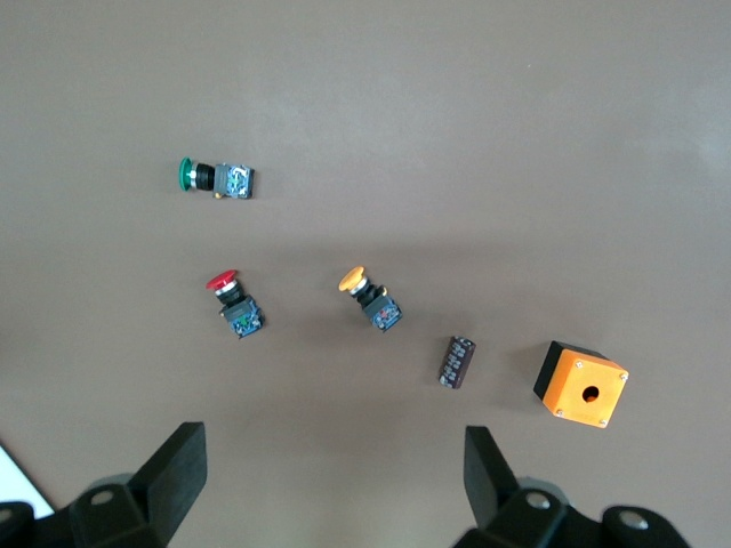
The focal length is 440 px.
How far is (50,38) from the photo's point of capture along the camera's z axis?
0.482 meters

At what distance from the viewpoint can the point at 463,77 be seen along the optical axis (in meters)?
0.506

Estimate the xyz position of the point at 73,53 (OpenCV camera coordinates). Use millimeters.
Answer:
(-327, -248, 486)

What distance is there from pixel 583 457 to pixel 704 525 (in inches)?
8.88

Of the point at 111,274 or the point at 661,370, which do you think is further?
the point at 661,370

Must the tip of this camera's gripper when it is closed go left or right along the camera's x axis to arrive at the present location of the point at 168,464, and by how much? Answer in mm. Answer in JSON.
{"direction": "left", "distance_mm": 45}

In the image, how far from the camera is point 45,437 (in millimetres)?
581

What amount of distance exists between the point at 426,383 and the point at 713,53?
0.521 metres

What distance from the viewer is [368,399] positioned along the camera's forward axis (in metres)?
0.586

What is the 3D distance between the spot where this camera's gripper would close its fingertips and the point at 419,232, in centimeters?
40.2

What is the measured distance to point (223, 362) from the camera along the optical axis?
1.864 ft

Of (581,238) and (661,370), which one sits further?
(661,370)

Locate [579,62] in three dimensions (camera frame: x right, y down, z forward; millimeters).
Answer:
(245, -248, 507)

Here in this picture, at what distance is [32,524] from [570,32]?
0.606 meters

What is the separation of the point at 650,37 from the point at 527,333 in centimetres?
37.7

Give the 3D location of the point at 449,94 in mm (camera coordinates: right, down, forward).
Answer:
(94, -210, 510)

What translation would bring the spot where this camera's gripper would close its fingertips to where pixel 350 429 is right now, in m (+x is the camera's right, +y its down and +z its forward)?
(-0.014, 0.148, 0.431)

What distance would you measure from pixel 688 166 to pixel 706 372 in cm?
28.2

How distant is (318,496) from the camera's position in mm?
615

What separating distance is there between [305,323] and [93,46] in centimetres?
39.5

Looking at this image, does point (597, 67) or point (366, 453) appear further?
point (366, 453)

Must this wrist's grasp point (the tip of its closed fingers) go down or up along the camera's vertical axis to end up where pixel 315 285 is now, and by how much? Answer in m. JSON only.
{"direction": "up", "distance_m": 0.047}

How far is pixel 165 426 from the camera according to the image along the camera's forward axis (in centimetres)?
58.4

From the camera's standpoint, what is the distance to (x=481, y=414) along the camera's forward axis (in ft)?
1.961

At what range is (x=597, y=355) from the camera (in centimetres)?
57.4

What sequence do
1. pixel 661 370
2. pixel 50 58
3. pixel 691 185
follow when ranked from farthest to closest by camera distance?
1. pixel 661 370
2. pixel 691 185
3. pixel 50 58

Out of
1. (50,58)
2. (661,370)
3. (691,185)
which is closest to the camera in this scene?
(50,58)
